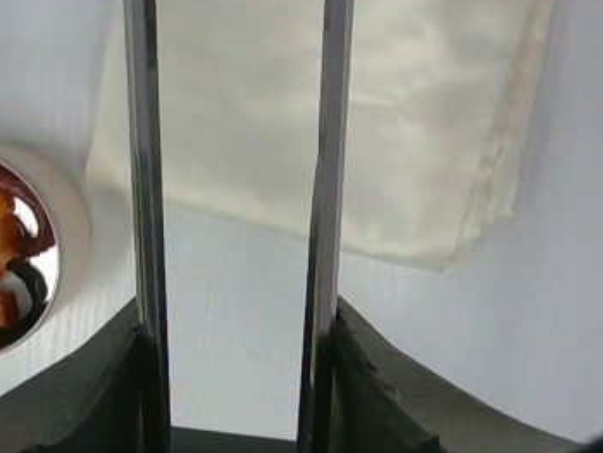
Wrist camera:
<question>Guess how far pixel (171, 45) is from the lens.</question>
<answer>~0.374 m.</answer>
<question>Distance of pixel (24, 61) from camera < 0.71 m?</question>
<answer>Yes.</answer>
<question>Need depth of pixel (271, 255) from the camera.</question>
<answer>~0.406 m.</answer>
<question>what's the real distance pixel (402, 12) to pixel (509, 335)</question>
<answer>~0.200 m.</answer>
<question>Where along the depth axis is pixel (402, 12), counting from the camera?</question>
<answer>~0.366 m.</answer>
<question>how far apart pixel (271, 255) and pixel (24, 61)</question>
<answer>~0.188 m.</answer>
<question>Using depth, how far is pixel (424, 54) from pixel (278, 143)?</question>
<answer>~0.093 m.</answer>
